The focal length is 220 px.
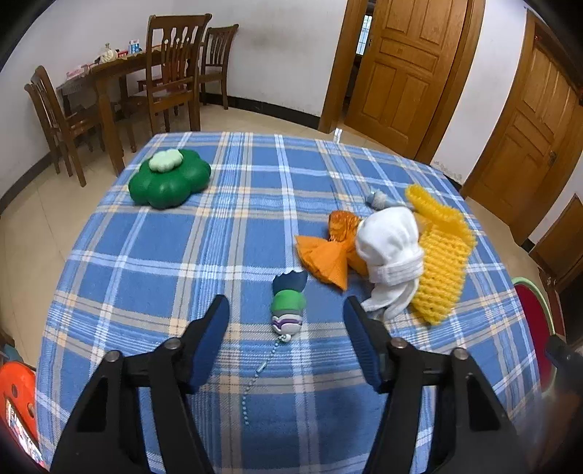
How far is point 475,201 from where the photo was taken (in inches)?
61.83

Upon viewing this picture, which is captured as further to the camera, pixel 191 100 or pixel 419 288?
pixel 191 100

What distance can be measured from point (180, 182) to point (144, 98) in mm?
1254

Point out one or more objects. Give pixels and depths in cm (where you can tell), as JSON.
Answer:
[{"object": "bead chain", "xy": [288, 306]}, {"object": "yellow foam net", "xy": [441, 263]}, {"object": "dining table", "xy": [110, 73]}, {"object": "white bundled cloth", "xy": [389, 248], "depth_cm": 13.9}, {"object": "blue plaid tablecloth", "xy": [182, 255], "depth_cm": 17.3}, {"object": "orange wrapper", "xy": [324, 255], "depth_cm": 17.1}]

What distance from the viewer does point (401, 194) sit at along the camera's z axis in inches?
11.16

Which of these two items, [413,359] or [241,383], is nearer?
[413,359]

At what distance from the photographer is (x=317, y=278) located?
0.178 meters

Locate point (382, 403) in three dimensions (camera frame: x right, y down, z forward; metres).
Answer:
(0.065, 0.113, 0.116)

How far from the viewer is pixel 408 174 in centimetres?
33.1

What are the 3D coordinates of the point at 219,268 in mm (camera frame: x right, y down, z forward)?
(-55, 21, 172)

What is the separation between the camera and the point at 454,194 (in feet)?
1.071

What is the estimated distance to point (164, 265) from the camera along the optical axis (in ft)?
0.538

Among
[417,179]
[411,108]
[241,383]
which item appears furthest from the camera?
[411,108]

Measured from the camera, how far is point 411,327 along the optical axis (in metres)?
0.157

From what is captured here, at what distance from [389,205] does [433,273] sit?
10.6 centimetres

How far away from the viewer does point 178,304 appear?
0.480ft

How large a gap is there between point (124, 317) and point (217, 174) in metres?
0.188

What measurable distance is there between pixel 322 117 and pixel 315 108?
107 mm
